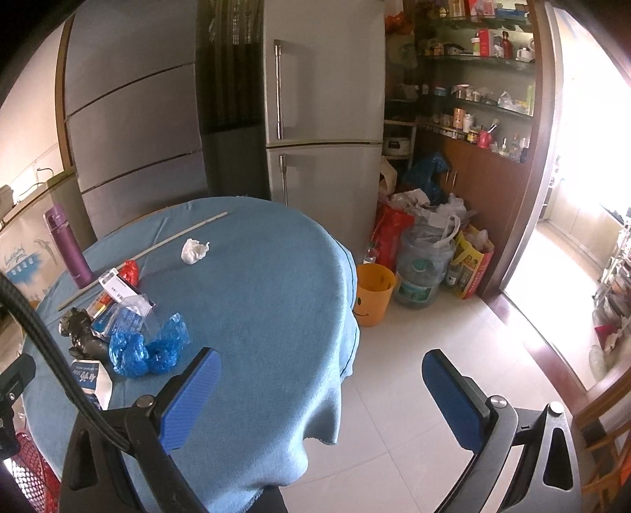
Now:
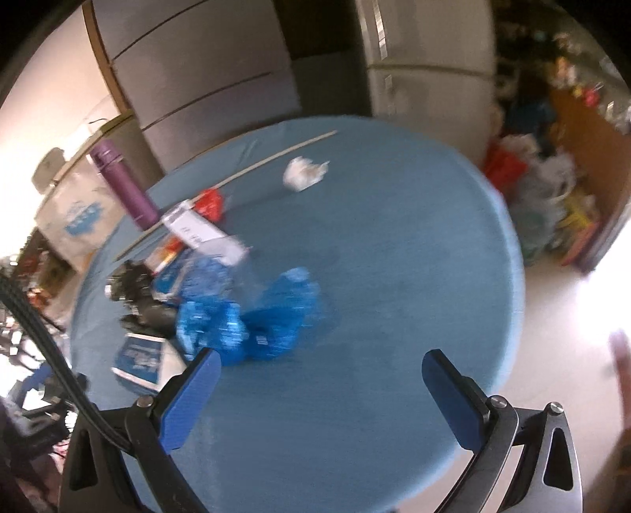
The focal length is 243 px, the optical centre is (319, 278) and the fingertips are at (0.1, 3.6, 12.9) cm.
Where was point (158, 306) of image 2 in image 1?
[95, 341]
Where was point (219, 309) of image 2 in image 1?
[132, 337]
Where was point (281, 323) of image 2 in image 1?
[169, 348]
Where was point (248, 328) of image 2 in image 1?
[149, 351]
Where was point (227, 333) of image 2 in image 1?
[137, 351]
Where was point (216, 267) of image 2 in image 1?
[132, 317]
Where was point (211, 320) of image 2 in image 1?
[127, 343]
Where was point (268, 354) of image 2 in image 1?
[161, 367]
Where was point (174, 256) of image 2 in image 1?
[106, 307]
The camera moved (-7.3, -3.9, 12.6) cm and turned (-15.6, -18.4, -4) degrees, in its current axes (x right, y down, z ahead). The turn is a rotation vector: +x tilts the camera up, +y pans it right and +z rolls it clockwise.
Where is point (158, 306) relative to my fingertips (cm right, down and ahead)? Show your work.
Match in image 1: (95, 341)
Lens distortion: too large to triangulate
Depth by eye ~ 22.5 cm
Right of the camera ~ -17.9 cm
Down from the camera ~ 3.1 cm
From the fingertips = (right, down, depth) - fingertips = (-17.9, 3.1, 22.5) - (0.1, 3.6, 12.9) = (-18.0, -0.5, 9.6) cm
Between the fingers? no
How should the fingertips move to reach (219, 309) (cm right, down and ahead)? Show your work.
Match in image 1: (132, 337)
Lens distortion: too large to triangulate
Depth by eye ~ 18.0 cm
Right of the camera ~ -7.9 cm
Down from the camera ~ 2.4 cm
From the fingertips = (right, down, depth) - fingertips = (-7.9, 2.4, 18.0) - (0.1, 3.6, 12.9) = (-8.0, -1.2, 5.1) cm
Between the fingers? no
